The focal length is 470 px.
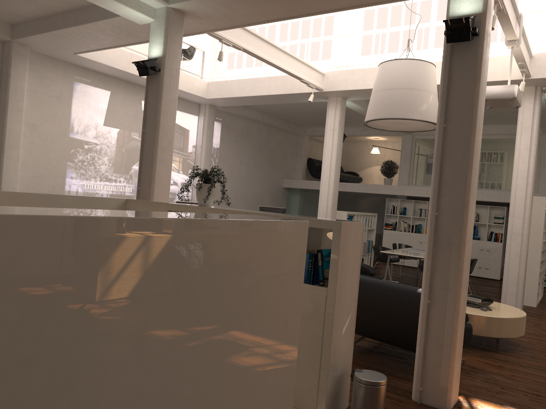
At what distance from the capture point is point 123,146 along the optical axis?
13.2 meters

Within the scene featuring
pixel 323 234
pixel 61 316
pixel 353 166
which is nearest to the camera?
pixel 61 316

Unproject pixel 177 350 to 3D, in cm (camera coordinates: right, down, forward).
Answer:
(-55, 84, 272)

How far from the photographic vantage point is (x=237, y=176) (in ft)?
57.7

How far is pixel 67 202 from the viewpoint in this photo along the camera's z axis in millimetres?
5403

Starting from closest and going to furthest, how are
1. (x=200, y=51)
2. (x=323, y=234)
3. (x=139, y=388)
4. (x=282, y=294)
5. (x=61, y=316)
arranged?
(x=61, y=316) → (x=139, y=388) → (x=282, y=294) → (x=323, y=234) → (x=200, y=51)

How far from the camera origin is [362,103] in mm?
14058

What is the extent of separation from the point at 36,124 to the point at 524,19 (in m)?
11.0

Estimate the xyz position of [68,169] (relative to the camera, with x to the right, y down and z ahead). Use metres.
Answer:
(-5.14, -0.89, 11.90)

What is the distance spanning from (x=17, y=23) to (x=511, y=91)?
976 cm

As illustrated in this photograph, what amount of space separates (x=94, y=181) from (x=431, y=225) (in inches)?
389

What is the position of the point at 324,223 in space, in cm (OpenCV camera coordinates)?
(49, 19, 451)

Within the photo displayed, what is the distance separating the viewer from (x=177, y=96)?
7852 mm

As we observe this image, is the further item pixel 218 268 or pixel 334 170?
pixel 334 170

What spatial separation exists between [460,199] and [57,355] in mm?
4166

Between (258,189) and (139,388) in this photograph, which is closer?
(139,388)

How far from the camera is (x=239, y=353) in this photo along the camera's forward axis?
3.23 meters

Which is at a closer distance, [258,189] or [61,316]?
[61,316]

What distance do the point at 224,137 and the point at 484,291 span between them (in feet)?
32.0

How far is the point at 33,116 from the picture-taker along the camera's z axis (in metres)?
11.1

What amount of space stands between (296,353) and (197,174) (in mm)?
2765

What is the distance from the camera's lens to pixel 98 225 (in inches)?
87.2

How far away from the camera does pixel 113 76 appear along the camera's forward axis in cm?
1270
